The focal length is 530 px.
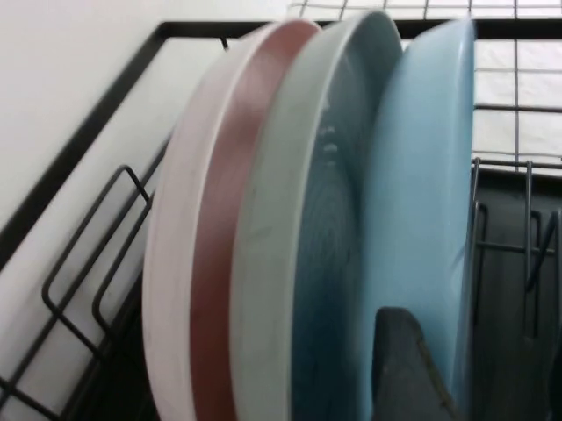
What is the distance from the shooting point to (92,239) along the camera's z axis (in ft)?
0.912

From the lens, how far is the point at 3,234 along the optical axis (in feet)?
0.734

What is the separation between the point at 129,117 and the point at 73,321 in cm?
11.2

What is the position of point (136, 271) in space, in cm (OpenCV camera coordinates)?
(-8.7, 3.3, 31.7)

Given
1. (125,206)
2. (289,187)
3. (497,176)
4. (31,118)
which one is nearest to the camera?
(289,187)

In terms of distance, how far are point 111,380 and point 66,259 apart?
3.40 inches

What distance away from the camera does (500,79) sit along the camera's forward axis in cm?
49.4

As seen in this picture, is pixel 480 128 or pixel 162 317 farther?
pixel 480 128

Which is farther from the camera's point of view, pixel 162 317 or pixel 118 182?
pixel 118 182

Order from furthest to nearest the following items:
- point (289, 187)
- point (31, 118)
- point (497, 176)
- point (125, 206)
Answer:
point (497, 176) > point (125, 206) > point (31, 118) > point (289, 187)

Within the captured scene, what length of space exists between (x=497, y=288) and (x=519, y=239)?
4.6cm

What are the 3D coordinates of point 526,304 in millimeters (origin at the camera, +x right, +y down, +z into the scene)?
(143, 52, 316)

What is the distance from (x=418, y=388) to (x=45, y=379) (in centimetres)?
23.5

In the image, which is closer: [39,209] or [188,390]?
[188,390]

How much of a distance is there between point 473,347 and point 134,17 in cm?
26.1

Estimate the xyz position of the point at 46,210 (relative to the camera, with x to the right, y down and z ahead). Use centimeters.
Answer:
(-10.8, -0.2, 24.5)

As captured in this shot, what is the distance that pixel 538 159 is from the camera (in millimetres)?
408

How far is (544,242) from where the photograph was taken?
33.5 cm

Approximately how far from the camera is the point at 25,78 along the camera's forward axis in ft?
0.751

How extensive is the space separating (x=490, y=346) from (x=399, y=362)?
0.783ft

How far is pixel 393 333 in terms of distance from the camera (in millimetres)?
101

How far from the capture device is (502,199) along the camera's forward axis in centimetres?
38.0

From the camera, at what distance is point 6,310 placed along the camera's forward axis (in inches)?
9.21
